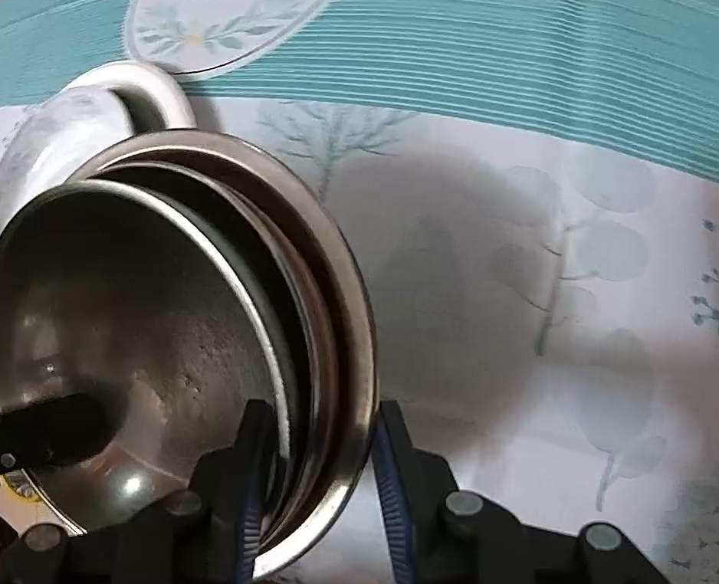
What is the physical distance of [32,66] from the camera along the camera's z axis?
13.48 inches

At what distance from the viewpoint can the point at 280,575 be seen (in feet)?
0.697

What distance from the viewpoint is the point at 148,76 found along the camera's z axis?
258 millimetres

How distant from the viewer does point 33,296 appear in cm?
12.4

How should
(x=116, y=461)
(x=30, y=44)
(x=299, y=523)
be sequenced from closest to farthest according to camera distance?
1. (x=299, y=523)
2. (x=116, y=461)
3. (x=30, y=44)

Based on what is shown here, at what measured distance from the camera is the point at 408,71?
0.227 m

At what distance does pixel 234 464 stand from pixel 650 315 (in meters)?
0.183

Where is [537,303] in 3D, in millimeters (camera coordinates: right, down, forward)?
(79, 5, 197)

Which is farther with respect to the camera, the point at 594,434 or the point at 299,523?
the point at 594,434

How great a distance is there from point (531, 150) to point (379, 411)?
153mm

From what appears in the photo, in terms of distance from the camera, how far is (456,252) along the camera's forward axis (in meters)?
0.210

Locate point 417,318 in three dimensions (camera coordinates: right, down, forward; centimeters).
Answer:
(2.6, 1.2, 21.2)

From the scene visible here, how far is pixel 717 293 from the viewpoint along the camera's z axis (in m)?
0.171

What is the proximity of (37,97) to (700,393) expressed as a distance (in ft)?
1.737

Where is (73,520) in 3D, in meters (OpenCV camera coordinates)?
(-0.092, 0.075, 0.119)

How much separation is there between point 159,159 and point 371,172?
0.394ft

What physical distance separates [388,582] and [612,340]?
0.154m

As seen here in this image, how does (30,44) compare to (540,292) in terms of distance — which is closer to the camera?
(540,292)

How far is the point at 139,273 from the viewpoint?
129mm

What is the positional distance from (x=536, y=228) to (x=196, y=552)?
18.7 centimetres

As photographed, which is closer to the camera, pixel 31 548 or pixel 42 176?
pixel 31 548

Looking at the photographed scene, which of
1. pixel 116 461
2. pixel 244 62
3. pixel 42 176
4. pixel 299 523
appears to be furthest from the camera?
pixel 42 176

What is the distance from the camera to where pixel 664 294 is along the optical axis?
179mm
